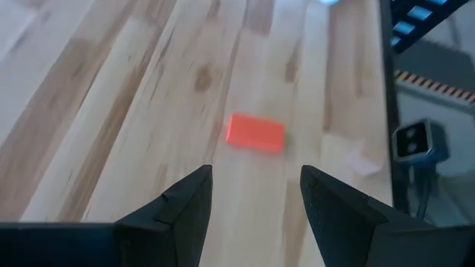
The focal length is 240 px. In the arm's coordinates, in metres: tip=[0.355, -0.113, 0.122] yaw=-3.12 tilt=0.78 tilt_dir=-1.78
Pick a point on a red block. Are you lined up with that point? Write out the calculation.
Red block: pixel (254, 133)
Where the gripper would land if lowered straight down: (218, 209)
Offset right in the picture ≈ 0.035 m
Offset up in the picture ≈ 0.078 m
Picture right, in the arm's axes = (cos(yaw), sin(yaw)) = (cos(-3.12), sin(-3.12)) = (-1.000, -0.022)
Picture up, in the arm's axes = (-sin(yaw), cos(yaw)) = (0.022, -1.000)
Move = offset right × picture right + offset up × picture up = 0.035 × (-1.000, -0.022) + 0.078 × (0.022, -1.000) = (-0.033, -0.079) m
New position = tip + move = (0.355, -0.113) + (-0.033, -0.079) = (0.322, -0.192) m
Distance to move = √((-0.033)² + (-0.079)²) = 0.086 m
Lined up (within 0.02 m)? 0.086 ≥ 0.02, so no
